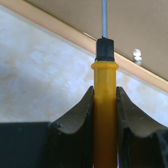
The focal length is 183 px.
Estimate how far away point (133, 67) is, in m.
0.254
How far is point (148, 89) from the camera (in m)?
0.285
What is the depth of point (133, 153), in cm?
6.4
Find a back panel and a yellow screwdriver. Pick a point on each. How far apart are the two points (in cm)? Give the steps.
Back panel: at (161, 4), depth ≈ 23.5 cm
Yellow screwdriver: at (104, 70), depth ≈ 12.4 cm
Offset across the image ≈ 11.0 cm
Depth offset = 23.5 − 12.4 = 11.1 cm
Distance = √(offset across the image² + depth offset²) = √(11.0² + 11.1²) = 15.6 cm
